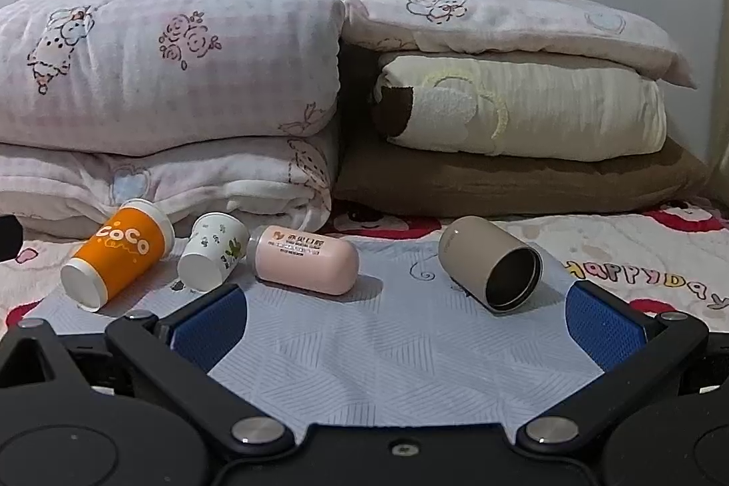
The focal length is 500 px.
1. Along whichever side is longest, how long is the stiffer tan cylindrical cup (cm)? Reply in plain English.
Maybe 12.0cm.
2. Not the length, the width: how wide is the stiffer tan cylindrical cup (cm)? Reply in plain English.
7.6cm, roughly.
